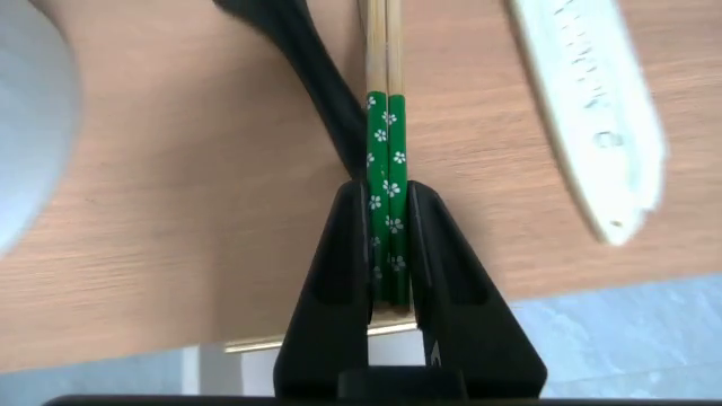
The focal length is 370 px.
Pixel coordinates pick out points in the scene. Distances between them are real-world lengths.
distance from pixel (x=51, y=217) to pixel (x=502, y=17) ... 9in
pixel (x=482, y=168) observed depth ... 6in
lens-to-black utensil distance ... 6in
